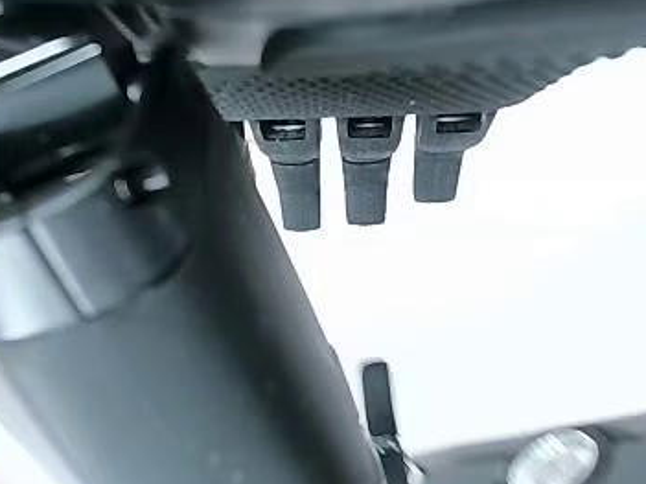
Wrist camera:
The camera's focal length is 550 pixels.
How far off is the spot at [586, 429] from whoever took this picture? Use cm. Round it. The camera sees the spot at [586, 429] at a depth of 81 cm.
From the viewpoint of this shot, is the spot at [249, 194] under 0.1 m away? Yes
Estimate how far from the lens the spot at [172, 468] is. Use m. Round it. In this image, the depth of the spot at [172, 468] is roughly 0.06 m.
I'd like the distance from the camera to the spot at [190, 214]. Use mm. The distance between the lens and the spot at [190, 214] is 57 mm.
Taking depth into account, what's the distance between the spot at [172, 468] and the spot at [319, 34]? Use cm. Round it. The Euclidean distance from the spot at [172, 468] to the spot at [319, 34] measures 5 cm.
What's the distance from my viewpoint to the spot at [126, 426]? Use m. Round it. Measured from the camera, the spot at [126, 426] is 0.06 m away.
